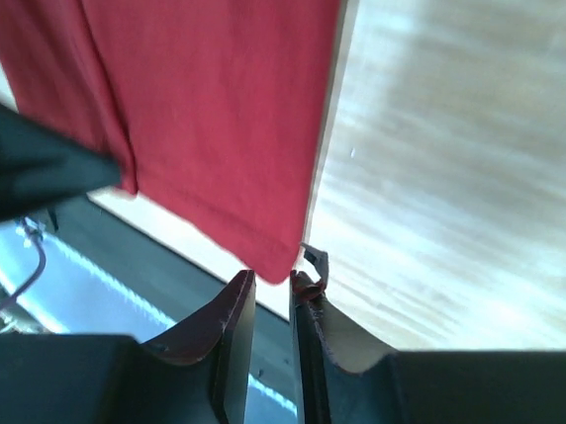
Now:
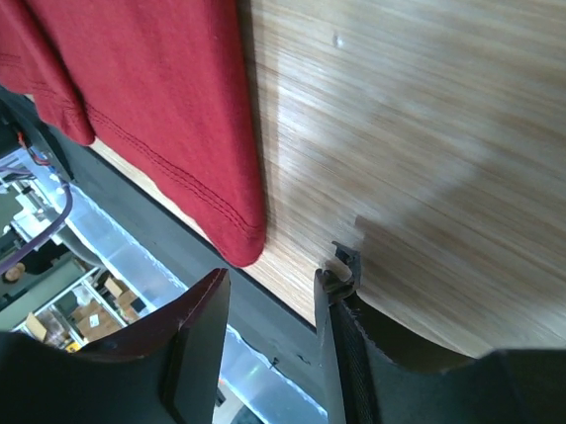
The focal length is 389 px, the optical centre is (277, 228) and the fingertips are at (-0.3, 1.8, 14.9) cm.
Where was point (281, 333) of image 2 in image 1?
[271, 342]
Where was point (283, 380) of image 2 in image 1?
[263, 392]
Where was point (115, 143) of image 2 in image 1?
[160, 197]
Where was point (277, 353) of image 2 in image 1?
[265, 364]
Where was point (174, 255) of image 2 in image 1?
[167, 290]
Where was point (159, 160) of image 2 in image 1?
[210, 210]
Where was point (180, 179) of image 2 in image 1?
[228, 223]
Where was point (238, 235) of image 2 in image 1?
[277, 260]
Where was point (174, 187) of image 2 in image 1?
[220, 229]
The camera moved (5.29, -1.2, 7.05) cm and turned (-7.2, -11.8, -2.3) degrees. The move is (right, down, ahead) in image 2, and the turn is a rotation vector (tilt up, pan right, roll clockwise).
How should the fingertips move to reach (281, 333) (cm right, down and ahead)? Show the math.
Same point in image 1: (271, 342)
Lens distortion: small
Without the rotation = (271, 342) rotated by (7.2, 11.8, 2.3) degrees = (348, 293)
Parallax in x = 348 - 281 = 67 px
Pixels from centre = 348 - 277 = 71 px
Depth = (focal length * move right - pixels from centre * move ahead) / parallax = (389 * 5.29 - 71 * 7.05) / 67 = (2057.81 - 500.55) / 67 = 1557.26 / 67 = 23.2 cm
Right of the camera = (x - centre x) * depth / focal length = (281 - 277) * 23.2 / 389 = 0.2 cm
Down from the camera = (y - centre y) * depth / focal length = (333 - 228) * 23.2 / 389 = 6.3 cm
From the fingertips = (right, down, depth) - fingertips = (0.2, 6.3, 23.2) - (-0.3, 1.8, 14.9) = (0.5, 4.5, 8.3) cm
Would closing now pinch that exact spot? no
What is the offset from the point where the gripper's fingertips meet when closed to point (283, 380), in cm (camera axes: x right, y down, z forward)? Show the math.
Same point in image 1: (263, 392)
Lens distortion: small
Without the rotation = (263, 392) rotated by (7.2, 11.8, 2.3) degrees = (337, 339)
Parallax in x = 337 - 283 = 54 px
Pixels from centre = 337 - 277 = 60 px
Depth = (focal length * move right - pixels from centre * move ahead) / parallax = (389 * 5.29 - 60 * 7.05) / 54 = (2057.81 - 423) / 54 = 1634.81 / 54 = 30.3 cm
Right of the camera = (x - centre x) * depth / focal length = (283 - 277) * 30.3 / 389 = 0.5 cm
Down from the camera = (y - centre y) * depth / focal length = (380 - 228) * 30.3 / 389 = 11.8 cm
From the fingertips = (right, down, depth) - fingertips = (0.5, 11.8, 30.3) - (-0.3, 1.8, 14.9) = (0.8, 10.0, 15.4) cm
Would closing now pinch that exact spot? no
